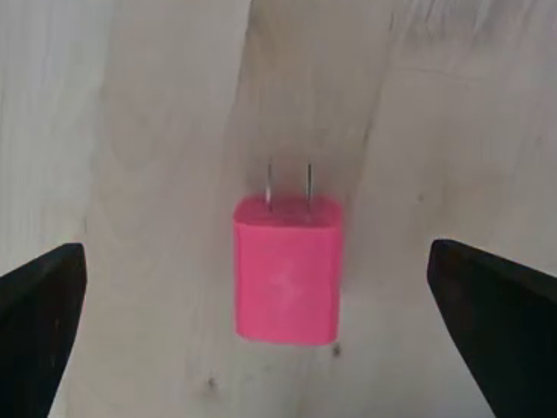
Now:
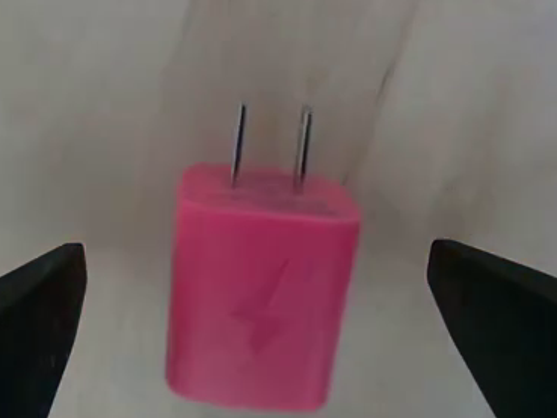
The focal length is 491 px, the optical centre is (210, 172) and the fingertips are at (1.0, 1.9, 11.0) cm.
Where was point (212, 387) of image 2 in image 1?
[261, 331]
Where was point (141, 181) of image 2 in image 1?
[212, 210]
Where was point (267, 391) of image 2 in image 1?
[295, 334]
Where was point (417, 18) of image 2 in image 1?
[383, 93]
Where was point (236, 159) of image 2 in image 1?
[268, 195]
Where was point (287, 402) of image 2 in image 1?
[309, 339]
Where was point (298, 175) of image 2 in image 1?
[309, 203]
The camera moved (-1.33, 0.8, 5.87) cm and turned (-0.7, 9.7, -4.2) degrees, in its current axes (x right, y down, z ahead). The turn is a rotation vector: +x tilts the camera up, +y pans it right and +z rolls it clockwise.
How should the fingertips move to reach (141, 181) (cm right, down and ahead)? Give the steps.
Match in image 1: (212, 210)
Lens distortion: small
Without the rotation = (212, 210) rotated by (0.7, -9.7, 4.2) degrees = (126, 201)
Shift in y = 201 - 181 = 20 px
Pixels from centre = 201 - 172 = 29 px
Depth = (focal length * move down - pixels from centre * move ahead) / shift = (491 * 0.8 - 29 * 5.87) / 20 = (392.8 - 170.23) / 20 = 222.57 / 20 = 11.1 cm
Right of the camera = (x - centre x) * depth / focal length = (141 - 210) * 11.1 / 491 = -1.6 cm
Down from the camera = (y - centre y) * depth / focal length = (181 - 172) * 11.1 / 491 = 0.2 cm
From the fingertips = (right, down, depth) - fingertips = (-1.6, 0.2, 11.1) - (1.0, 1.9, 11.0) = (-2.6, -1.7, 0.1) cm
Between the fingers? maybe
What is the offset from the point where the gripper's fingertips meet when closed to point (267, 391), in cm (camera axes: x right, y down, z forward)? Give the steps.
Match in image 1: (295, 334)
Lens distortion: small
Without the rotation = (295, 334) rotated by (0.7, -9.7, 4.2) degrees = (199, 328)
Shift in x = 199 - 267 = -68 px
Pixels from centre = 199 - 210 = -11 px
Depth = (focal length * move right - pixels from centre * move ahead) / shift = (491 * (-1.33) - (-11) * 5.87) / (-68) = (-653.03 - (-64.57)) / (-68) = -588.46 / (-68) = 8.7 cm
Right of the camera = (x - centre x) * depth / focal length = (267 - 210) * 8.7 / 491 = 1.0 cm
Down from the camera = (y - centre y) * depth / focal length = (391 - 172) * 8.7 / 491 = 3.9 cm
From the fingertips = (right, down, depth) - fingertips = (1.0, 3.9, 8.7) - (1.0, 1.9, 11.0) = (0.0, 2.0, -2.3) cm
Between the fingers? maybe
